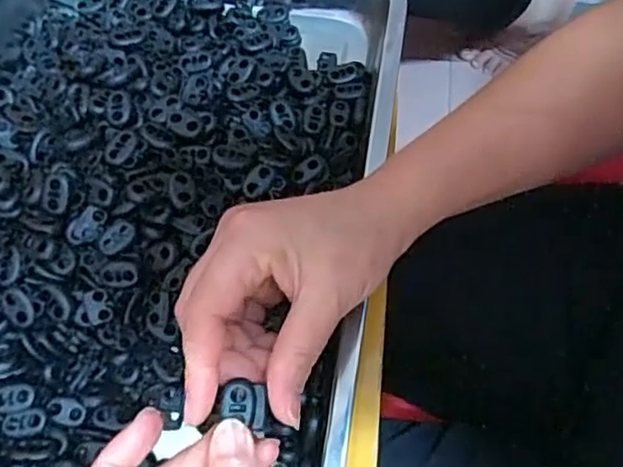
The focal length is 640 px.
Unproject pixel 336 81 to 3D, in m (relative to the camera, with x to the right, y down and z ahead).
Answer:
(0.017, -0.099, 0.401)

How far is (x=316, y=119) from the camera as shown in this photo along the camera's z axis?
1.257 ft

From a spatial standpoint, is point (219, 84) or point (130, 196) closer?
point (130, 196)

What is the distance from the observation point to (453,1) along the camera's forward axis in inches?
31.48

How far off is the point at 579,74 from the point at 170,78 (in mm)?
232

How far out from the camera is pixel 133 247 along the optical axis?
34.2 centimetres

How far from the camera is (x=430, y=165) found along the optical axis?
1.001 feet

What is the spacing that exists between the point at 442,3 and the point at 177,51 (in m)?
0.511

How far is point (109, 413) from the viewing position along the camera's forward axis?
1.137ft

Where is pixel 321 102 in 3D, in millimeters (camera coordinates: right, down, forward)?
(7, -82, 390)

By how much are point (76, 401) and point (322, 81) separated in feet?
0.744

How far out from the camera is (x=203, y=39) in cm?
41.0

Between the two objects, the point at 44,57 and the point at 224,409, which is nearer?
the point at 224,409

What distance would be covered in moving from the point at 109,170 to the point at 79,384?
11.1 centimetres

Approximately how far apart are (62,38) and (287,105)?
17.0cm

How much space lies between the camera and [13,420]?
0.336 m

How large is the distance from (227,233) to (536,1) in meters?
0.830

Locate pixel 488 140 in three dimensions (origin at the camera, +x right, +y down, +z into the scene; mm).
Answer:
(89, -47, 309)

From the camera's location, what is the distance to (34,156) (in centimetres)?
35.9

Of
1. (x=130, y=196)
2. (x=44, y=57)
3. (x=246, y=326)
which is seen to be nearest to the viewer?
(x=246, y=326)

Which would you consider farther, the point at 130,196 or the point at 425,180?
the point at 130,196

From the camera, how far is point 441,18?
0.828 metres

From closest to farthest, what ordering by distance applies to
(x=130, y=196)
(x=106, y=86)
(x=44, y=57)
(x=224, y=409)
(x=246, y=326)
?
(x=224, y=409), (x=246, y=326), (x=130, y=196), (x=106, y=86), (x=44, y=57)
